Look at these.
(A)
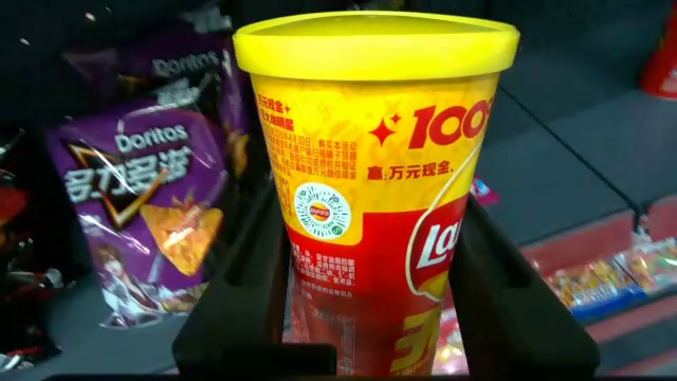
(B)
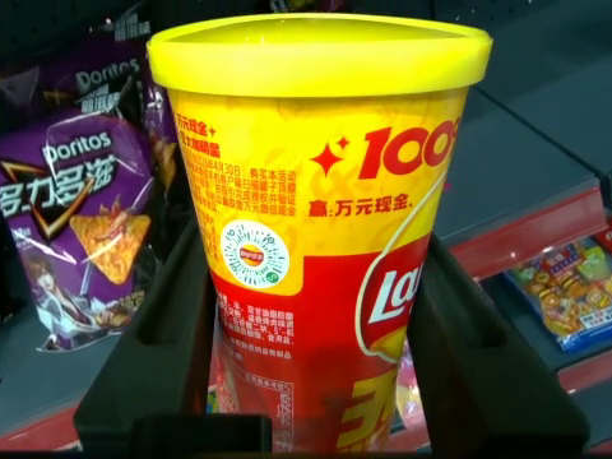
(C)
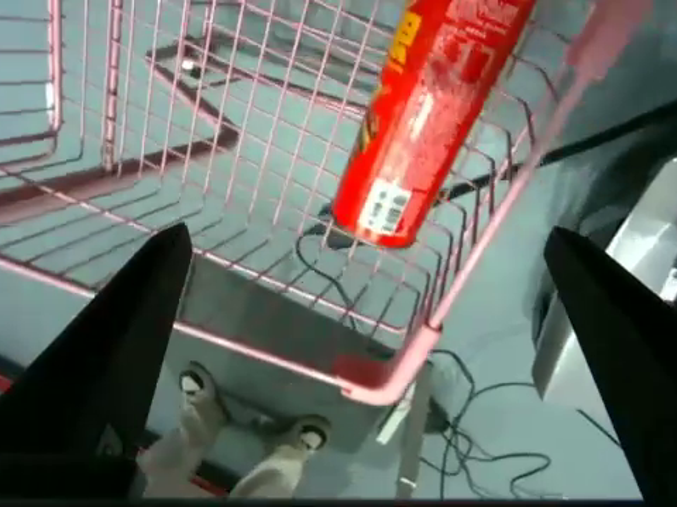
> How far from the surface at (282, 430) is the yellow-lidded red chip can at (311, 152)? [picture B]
7.1 centimeters
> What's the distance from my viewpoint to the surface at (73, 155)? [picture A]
33.8 centimeters
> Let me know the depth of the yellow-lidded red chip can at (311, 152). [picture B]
6.5 centimeters
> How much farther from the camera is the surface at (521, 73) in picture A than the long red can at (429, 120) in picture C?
20.6 centimeters
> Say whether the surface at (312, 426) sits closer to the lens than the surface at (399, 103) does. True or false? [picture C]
False
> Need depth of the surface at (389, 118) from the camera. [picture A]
6.3 centimeters
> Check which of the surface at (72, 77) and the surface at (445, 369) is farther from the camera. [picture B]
The surface at (72, 77)
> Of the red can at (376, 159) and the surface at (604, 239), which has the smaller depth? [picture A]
The red can at (376, 159)
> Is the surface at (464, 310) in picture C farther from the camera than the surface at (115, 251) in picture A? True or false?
True
